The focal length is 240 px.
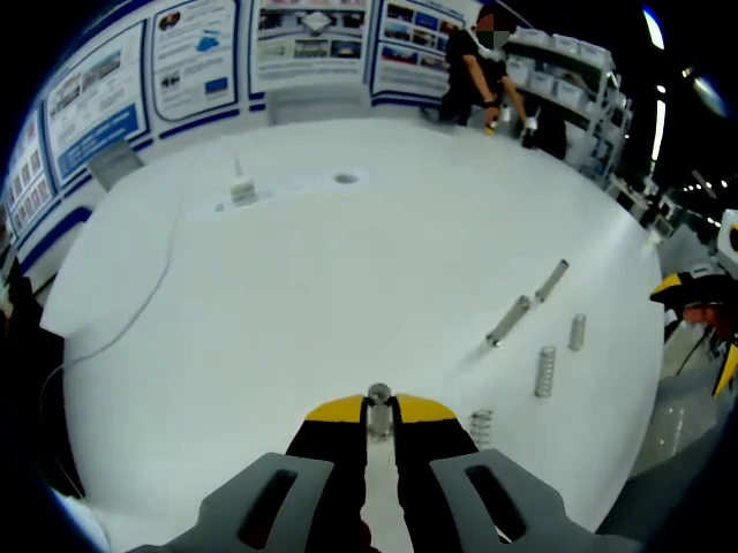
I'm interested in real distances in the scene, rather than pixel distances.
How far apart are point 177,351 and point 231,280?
0.303 ft

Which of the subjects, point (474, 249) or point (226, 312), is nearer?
point (226, 312)

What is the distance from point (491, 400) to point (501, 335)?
5.6 centimetres

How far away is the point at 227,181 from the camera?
0.370 m

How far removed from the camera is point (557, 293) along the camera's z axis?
0.828 ft

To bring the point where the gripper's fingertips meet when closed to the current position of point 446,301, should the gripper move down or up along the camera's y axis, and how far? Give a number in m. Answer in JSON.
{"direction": "up", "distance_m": 0.040}

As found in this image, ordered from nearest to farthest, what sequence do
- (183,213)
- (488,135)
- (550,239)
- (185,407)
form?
(185,407)
(183,213)
(550,239)
(488,135)

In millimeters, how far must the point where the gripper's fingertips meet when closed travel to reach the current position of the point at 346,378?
60

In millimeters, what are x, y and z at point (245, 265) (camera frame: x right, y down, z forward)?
(-135, -17, 235)

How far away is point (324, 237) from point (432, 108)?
256.1 cm

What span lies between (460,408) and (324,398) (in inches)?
3.96

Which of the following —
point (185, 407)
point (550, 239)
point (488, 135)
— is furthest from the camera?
point (488, 135)

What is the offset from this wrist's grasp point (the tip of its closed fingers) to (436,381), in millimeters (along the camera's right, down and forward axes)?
(45, 18, 57)

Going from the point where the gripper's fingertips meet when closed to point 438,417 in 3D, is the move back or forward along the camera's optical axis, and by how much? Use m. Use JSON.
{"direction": "back", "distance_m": 0.036}

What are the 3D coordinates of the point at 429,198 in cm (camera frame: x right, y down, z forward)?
(9.0, -13.2, 36.7)

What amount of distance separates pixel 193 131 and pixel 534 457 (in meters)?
2.253

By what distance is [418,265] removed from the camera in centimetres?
25.7

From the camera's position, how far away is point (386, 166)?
17.59 inches

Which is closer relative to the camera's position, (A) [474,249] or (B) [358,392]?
(B) [358,392]

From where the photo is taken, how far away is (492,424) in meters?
0.148

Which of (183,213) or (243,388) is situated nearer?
(243,388)

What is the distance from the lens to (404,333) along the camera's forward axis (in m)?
0.200

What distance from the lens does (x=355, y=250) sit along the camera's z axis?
0.265 m

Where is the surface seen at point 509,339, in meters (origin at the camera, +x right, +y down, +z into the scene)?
(0.129, 0.054, 0.202)

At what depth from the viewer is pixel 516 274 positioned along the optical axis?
26.6 centimetres

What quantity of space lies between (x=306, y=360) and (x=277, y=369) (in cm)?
2.4

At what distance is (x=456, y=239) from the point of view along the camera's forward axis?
0.300m
